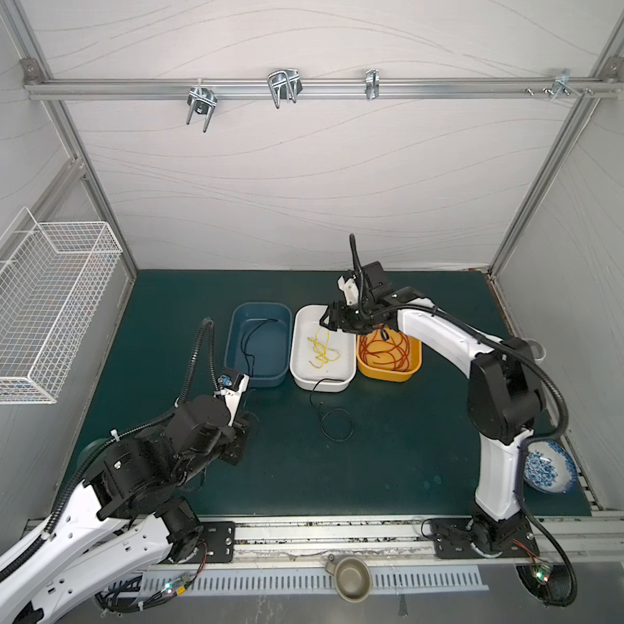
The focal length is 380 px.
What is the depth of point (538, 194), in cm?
103.4
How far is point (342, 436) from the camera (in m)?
0.885
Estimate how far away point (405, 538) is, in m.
0.769
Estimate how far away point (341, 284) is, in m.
0.905
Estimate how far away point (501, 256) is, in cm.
120.9
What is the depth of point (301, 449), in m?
0.876
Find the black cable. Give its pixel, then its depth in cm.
(270, 319), 110.0 cm
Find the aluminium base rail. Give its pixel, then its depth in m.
(407, 541), 0.766 m
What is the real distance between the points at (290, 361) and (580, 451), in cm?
73.3
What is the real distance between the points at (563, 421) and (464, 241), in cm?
81.9
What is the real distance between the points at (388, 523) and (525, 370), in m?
0.456
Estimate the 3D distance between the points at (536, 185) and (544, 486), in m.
0.750
